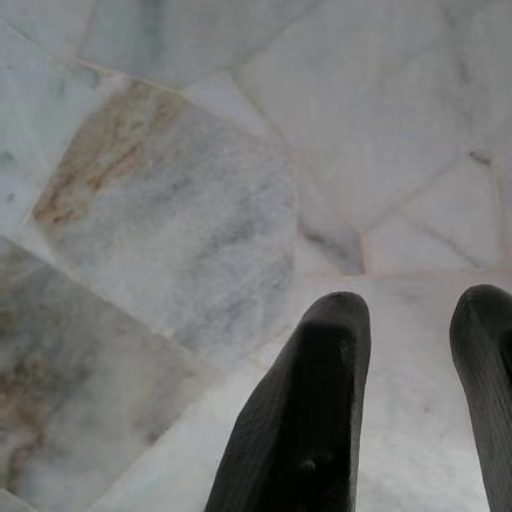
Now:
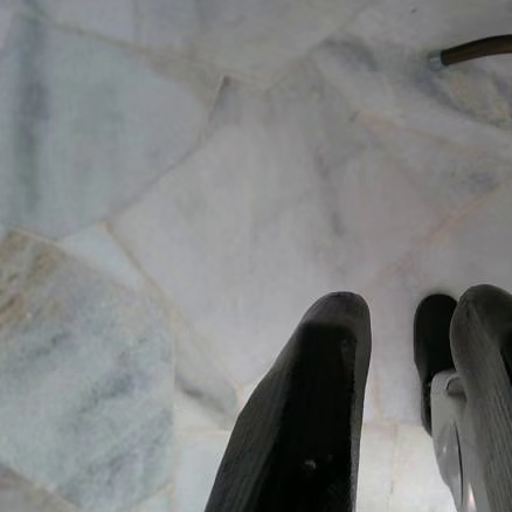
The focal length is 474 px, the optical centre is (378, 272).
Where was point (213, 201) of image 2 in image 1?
[339, 50]
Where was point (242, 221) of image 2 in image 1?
[368, 69]
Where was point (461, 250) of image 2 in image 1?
out of view
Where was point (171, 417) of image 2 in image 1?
[292, 263]
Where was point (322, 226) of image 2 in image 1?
[448, 73]
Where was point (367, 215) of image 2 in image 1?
[494, 63]
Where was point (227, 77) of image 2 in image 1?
out of view
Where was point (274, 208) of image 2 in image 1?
[400, 57]
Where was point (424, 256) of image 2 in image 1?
out of view
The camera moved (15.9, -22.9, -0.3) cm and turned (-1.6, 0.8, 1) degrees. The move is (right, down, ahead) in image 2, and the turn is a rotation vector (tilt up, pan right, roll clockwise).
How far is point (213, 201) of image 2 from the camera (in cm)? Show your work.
Same point in image 1: (339, 50)
Lens distortion: small
Corrected for the turn = (339, 50) rotated by (1.6, -0.8, -1) degrees = (328, 34)
Disparity in y = 34 - 201 = -167 px
Pixels from centre = 34 - 272 = -238 px
Depth = (focal length × move down - pixels from centre × move ahead) / disparity = (474 × (-22.9) - (-238) × (-0.3)) / (-167) = (-10854.6 - 71.4) / (-167) = -10926 / (-167) = 65.4 cm
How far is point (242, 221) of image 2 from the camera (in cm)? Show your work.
Same point in image 1: (368, 69)
Lens distortion: small
Corrected for the turn = (368, 69) rotated by (1.6, -0.8, -1) degrees = (358, 53)
Disparity in y = 53 - 221 = -168 px
Pixels from centre = 53 - 272 = -219 px
Depth = (focal length × move down - pixels from centre × move ahead) / disparity = (474 × (-22.9) - (-219) × (-0.3)) / (-168) = (-10854.6 - 65.7) / (-168) = -10920.3 / (-168) = 65.0 cm
